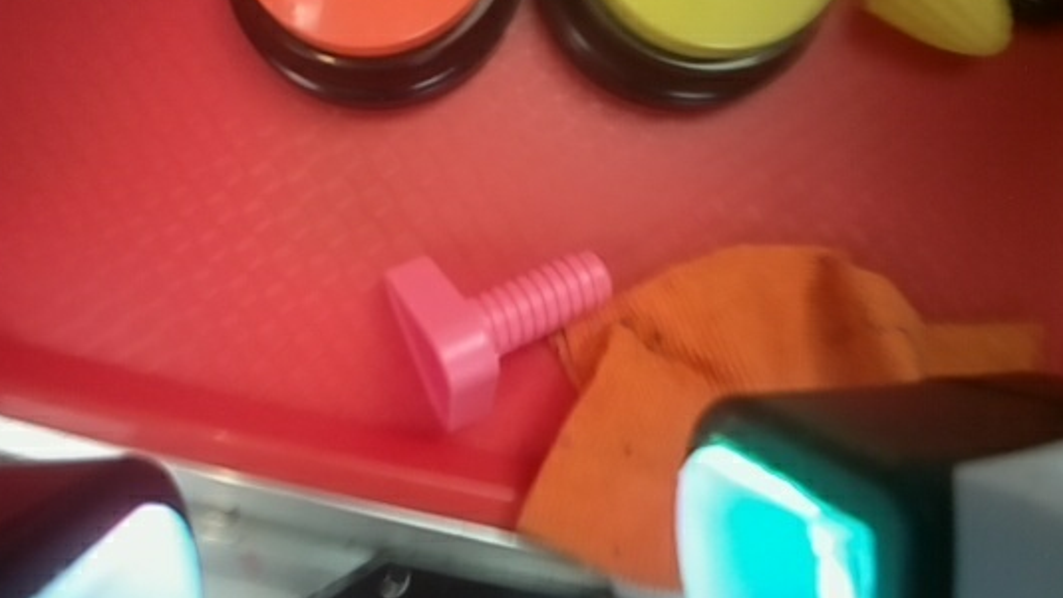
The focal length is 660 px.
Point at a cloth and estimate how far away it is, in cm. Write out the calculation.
Position in the image: (746, 320)
Endpoints: (519, 521), (895, 290)
Size in the image = sqrt((895 - 519)**2 + (521 - 290)**2) = 441 px
Actual size ~ 12.4 cm
Distance from the camera = focal length * actual size / size in the image = 660 * 12.4 / 441 = 18.6 cm
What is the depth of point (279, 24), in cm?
16.6
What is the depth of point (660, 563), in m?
0.177
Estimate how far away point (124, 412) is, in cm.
18.5
